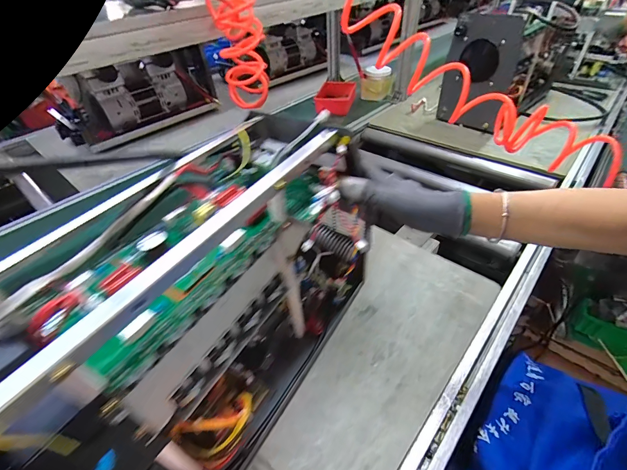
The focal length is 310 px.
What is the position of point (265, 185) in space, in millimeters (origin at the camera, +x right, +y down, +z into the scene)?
(-49, -51, 323)

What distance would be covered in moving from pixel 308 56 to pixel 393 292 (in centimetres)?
137.3

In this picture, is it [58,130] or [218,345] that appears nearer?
[218,345]

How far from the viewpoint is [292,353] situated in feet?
1.599

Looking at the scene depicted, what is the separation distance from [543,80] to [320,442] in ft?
4.611

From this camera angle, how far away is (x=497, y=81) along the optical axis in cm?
91.9

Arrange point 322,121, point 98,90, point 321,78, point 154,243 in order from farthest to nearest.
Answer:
1. point 321,78
2. point 98,90
3. point 322,121
4. point 154,243

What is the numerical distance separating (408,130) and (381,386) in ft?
2.796

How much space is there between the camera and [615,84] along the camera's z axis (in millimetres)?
1238

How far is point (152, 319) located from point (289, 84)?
1512mm

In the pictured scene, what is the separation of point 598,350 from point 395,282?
26.31 inches

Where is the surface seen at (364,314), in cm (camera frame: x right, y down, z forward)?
(8.7, 13.6, 53.9)

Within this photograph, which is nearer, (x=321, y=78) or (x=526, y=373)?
(x=526, y=373)

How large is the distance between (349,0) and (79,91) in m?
1.016

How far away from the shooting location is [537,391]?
1.584 ft

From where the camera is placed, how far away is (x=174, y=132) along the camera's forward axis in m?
1.200

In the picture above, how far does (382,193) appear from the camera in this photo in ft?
1.200

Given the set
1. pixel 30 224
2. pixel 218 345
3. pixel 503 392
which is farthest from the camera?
pixel 30 224

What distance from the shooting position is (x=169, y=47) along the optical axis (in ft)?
1.912

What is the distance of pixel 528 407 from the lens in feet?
1.576

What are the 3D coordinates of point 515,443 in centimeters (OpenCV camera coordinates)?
(29.6, 30.6, 46.1)

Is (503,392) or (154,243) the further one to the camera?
(503,392)

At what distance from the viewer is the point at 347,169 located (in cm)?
41.2
